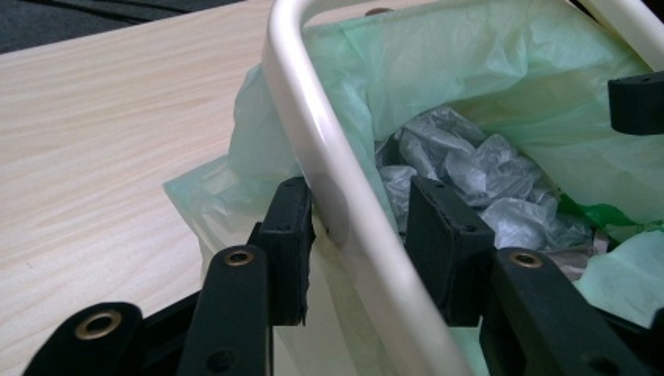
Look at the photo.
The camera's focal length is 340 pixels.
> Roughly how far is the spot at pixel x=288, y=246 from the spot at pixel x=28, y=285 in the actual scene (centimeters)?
I get 23.2 centimeters.
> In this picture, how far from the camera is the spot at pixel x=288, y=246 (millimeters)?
Estimated at 75 millimeters.
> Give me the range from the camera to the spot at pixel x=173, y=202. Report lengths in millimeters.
Roughly 243 millimeters.
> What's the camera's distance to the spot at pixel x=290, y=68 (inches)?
Looks like 3.7 inches.
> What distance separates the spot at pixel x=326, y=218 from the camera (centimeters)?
9.0 centimeters, roughly.
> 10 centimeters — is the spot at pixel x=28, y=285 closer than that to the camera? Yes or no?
No.
